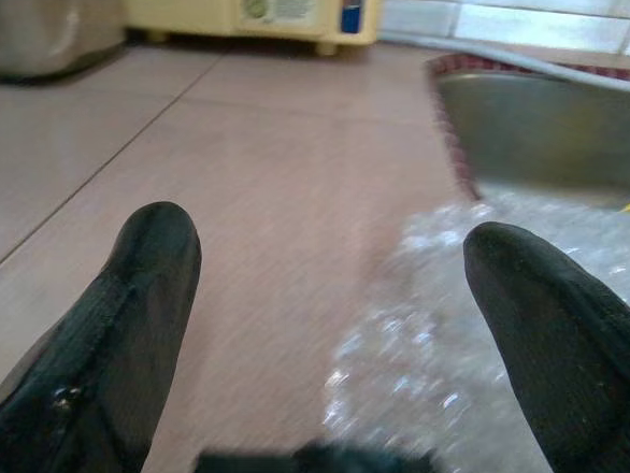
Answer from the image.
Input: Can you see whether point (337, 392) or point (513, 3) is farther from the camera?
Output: Point (513, 3) is the more distant one.
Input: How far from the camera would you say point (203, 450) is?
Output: Close to 115 mm.
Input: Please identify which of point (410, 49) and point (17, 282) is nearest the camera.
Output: Closer: point (17, 282)
